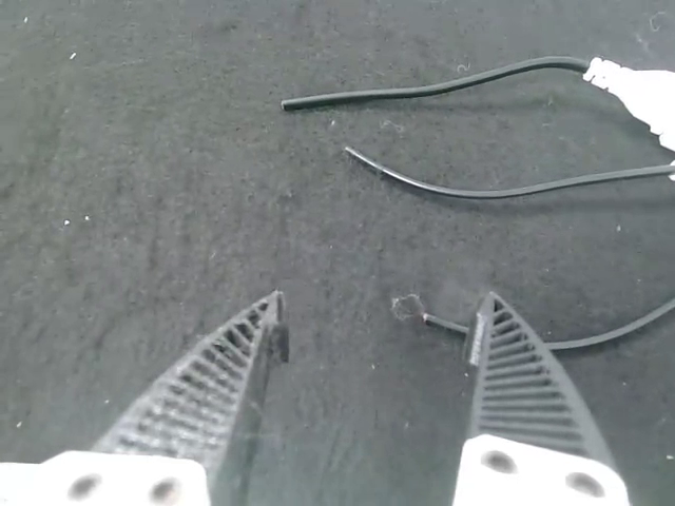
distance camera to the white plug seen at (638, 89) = 185 mm
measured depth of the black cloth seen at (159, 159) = 207 mm
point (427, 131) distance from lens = 203 mm
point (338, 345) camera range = 174 mm
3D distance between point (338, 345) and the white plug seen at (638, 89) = 152 mm
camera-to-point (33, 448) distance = 169 mm
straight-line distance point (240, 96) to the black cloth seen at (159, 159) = 46 mm
